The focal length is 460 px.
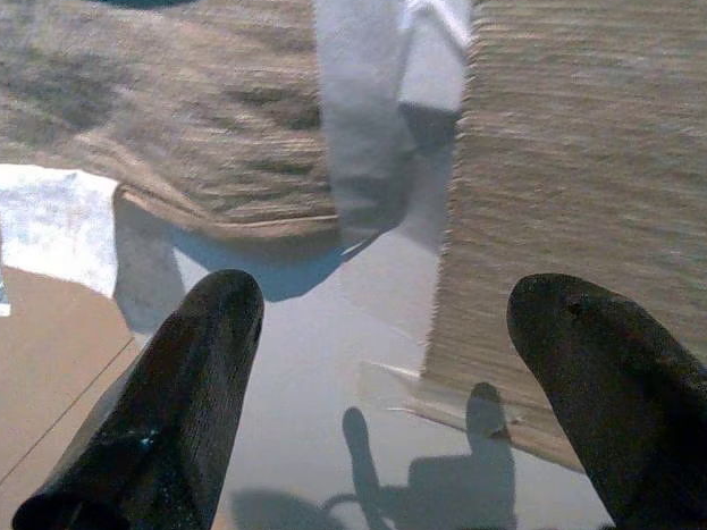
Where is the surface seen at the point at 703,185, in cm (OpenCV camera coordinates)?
(7.6, -1.7, 9.9)

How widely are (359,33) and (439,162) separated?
3.9 cm

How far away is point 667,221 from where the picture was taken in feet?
0.352

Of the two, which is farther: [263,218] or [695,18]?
[263,218]

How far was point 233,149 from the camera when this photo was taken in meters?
0.136

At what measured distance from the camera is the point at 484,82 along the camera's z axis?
0.336 ft

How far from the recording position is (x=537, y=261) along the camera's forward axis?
0.129 metres

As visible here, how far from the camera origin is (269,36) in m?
0.111

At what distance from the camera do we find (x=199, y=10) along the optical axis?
113 mm

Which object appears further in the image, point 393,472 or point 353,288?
point 393,472

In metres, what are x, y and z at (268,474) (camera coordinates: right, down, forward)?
(-0.072, 0.176, 0.386)

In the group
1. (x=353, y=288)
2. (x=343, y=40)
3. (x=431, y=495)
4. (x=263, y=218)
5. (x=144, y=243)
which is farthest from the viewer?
(x=431, y=495)

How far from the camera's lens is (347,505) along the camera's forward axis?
14.13 inches

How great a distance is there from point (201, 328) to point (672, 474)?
6.9 cm

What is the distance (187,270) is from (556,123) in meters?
0.186

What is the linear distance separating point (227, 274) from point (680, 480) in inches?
3.19

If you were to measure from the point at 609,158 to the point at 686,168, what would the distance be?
0.015 m

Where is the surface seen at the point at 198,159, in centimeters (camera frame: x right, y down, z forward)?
(-4.8, -3.3, 14.1)

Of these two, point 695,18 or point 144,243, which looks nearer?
point 695,18

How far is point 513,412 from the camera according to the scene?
19.0 centimetres

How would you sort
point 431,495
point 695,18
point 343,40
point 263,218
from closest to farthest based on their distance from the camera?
point 695,18 → point 343,40 → point 263,218 → point 431,495

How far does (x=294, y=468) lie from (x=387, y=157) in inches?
11.56

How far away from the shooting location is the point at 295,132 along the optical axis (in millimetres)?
128
